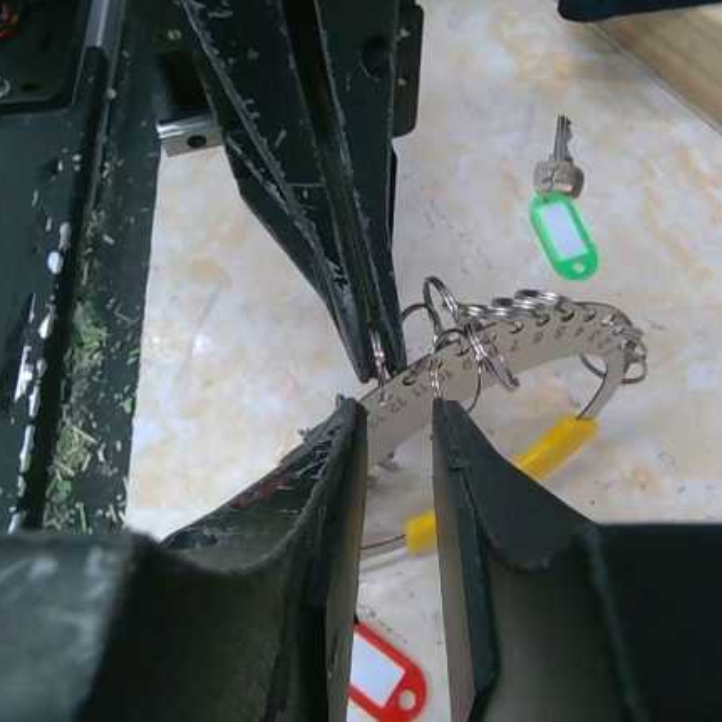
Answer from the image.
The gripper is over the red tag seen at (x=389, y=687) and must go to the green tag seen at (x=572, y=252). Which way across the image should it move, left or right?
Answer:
Right.
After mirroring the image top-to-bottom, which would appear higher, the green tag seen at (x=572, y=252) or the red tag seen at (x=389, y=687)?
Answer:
The red tag.
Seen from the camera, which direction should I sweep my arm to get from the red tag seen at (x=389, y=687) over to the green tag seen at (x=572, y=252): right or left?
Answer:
Right.
